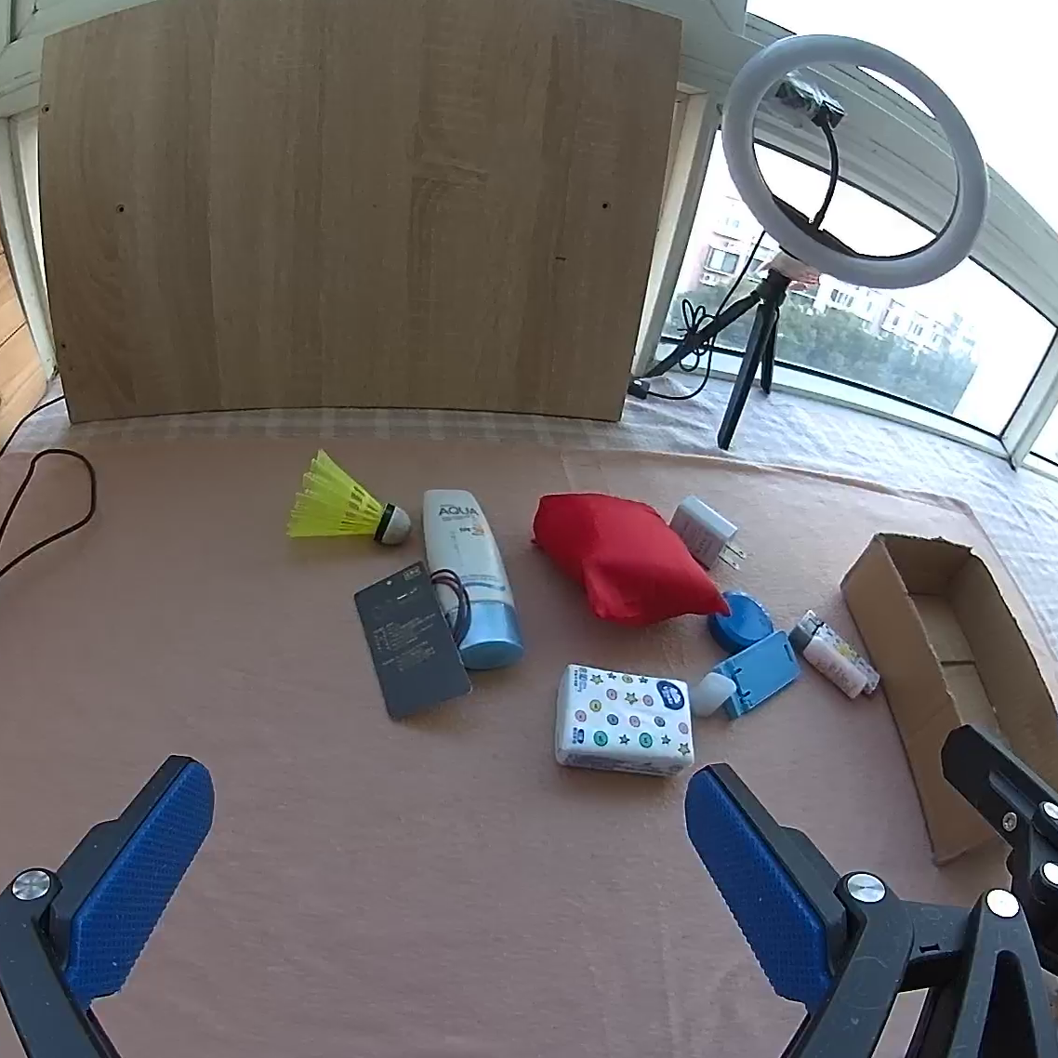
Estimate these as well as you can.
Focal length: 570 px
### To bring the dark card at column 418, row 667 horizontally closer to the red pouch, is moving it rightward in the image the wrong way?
no

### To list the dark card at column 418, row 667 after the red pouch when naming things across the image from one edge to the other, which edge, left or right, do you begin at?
right

